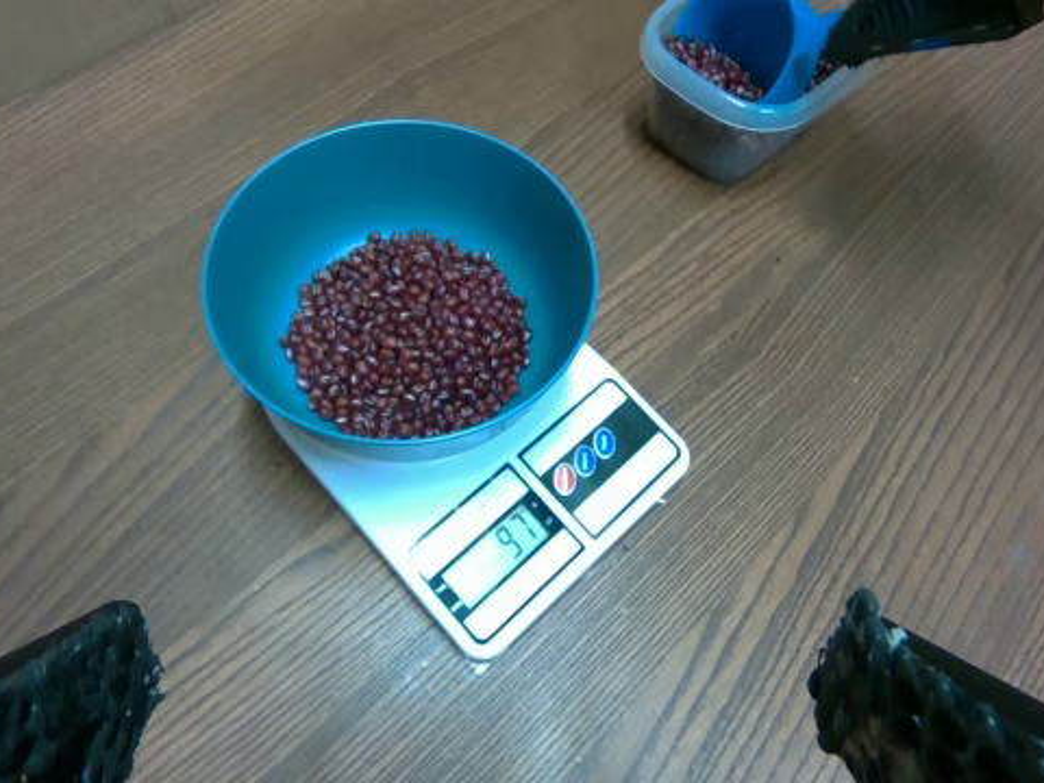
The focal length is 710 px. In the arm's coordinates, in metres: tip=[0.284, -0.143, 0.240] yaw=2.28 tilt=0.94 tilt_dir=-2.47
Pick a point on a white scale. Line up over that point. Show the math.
White scale: at (490, 520)
Going straight down, the gripper lands at: (469, 729)
Error right in the image ≈ 0.008 m
Error up in the image ≈ 0.089 m
Image right, in the arm's axes = (cos(yaw), sin(yaw)) = (cos(2.28), sin(2.28)) = (-0.651, 0.759)
Image up, in the arm's axes = (-sin(yaw), cos(yaw)) = (-0.759, -0.651)
Move = error right × image right + error up × image up = 0.008 × (-0.651, 0.759) + 0.089 × (-0.759, -0.651) = (-0.073, -0.052) m
New position = tip + move = (0.284, -0.143) + (-0.073, -0.052) = (0.211, -0.195) m
Length of the move = √((-0.073)² + (-0.052)²) = 0.090 m
Lined up already (within 0.02 m)? 0.090 ≥ 0.02, so no
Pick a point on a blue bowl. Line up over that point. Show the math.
Blue bowl: at (390, 175)
Going straight down, the gripper lands at: (469, 729)
Error right in the image ≈ -0.047 m
Error up in the image ≈ 0.248 m
Image right, in the arm's axes = (cos(yaw), sin(yaw)) = (cos(2.28), sin(2.28)) = (-0.651, 0.759)
Image up, in the arm's axes = (-sin(yaw), cos(yaw)) = (-0.759, -0.651)
Move = error right × image right + error up × image up = -0.047 × (-0.651, 0.759) + 0.248 × (-0.759, -0.651) = (-0.158, -0.197) m
New position = tip + move = (0.284, -0.143) + (-0.158, -0.197) = (0.126, -0.340) m
Length of the move = √((-0.158)² + (-0.197)²) = 0.253 m
Lined up already (within 0.02 m)? 0.253 ≥ 0.02, so no
